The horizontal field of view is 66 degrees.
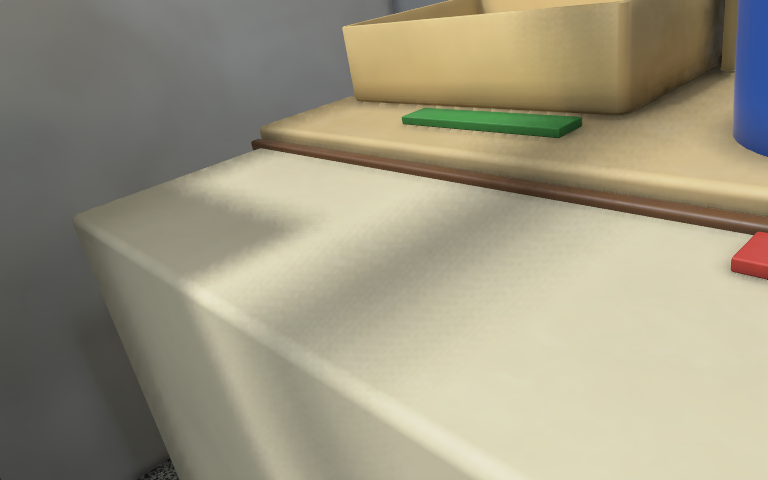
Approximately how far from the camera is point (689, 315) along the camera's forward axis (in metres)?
0.39

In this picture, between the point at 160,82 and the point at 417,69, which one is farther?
the point at 160,82

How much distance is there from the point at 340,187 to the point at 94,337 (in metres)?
0.95

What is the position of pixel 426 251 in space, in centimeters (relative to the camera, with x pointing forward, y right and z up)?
(53.7, 3.8, -1.0)

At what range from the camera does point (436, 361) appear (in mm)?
387

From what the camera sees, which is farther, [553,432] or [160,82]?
[160,82]

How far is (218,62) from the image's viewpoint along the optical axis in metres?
1.46

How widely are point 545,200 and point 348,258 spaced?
208mm

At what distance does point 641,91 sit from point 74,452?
1.43 meters

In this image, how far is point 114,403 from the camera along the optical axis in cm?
145.7

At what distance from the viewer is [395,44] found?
3.091 feet

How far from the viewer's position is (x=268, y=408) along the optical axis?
51.2cm

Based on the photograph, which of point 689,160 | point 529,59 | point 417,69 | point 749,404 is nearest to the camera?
point 749,404

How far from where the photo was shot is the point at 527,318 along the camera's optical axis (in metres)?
0.41

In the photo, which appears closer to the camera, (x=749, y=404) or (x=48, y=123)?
(x=749, y=404)

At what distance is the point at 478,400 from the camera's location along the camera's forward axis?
34.6cm

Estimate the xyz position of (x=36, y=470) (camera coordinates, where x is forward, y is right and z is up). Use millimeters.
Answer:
(1366, -799, -530)

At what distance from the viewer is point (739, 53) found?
54.4 cm

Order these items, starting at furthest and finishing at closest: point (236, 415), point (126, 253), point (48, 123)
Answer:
point (48, 123) > point (126, 253) > point (236, 415)

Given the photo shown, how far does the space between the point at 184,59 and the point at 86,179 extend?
0.36 metres

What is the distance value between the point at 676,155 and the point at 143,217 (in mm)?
625

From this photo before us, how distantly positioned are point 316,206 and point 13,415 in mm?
1050

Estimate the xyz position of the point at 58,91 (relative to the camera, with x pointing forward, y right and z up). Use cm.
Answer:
(124.1, -68.0, 31.0)
